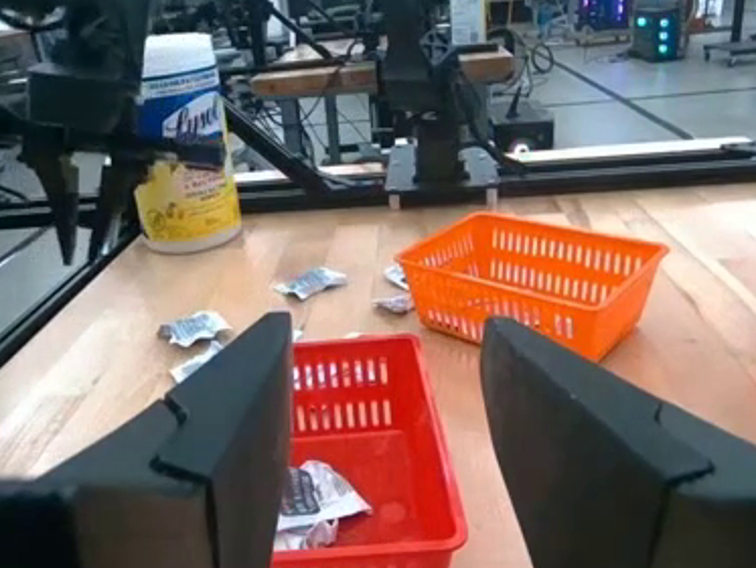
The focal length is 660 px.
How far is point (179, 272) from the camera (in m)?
0.692
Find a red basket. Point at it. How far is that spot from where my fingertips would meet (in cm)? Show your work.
Where the fingertips would meet: pixel (386, 363), depth ≈ 10.9 cm
Red basket: pixel (562, 278), depth ≈ 54.4 cm
Forward = object depth - fingertip depth = 54.4 - 10.9 = 43.5 cm
Right of the fingertips ≈ 18.8 cm
Down from the fingertips ≈ 0.4 cm
Total distance = √(forward² + right² + down²) = √(43.5² + 18.8² + 0.4²) = 47.4 cm
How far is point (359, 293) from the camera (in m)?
0.610
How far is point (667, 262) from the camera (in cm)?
60.0
